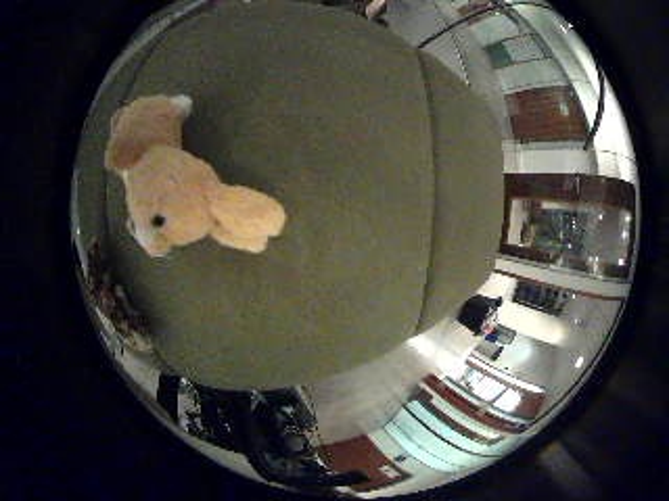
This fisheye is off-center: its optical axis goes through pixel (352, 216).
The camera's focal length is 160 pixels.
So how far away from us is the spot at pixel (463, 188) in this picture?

Maybe 0.319 meters.

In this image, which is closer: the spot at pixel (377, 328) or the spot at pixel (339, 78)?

It looks like the spot at pixel (339, 78) is nearer.

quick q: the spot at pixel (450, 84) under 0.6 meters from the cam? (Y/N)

Y

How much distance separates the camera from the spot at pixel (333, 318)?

Around 0.200 meters.

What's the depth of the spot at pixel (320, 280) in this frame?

Somewhere near 0.186 meters.

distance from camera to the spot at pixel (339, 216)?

Somewhere near 0.190 meters.

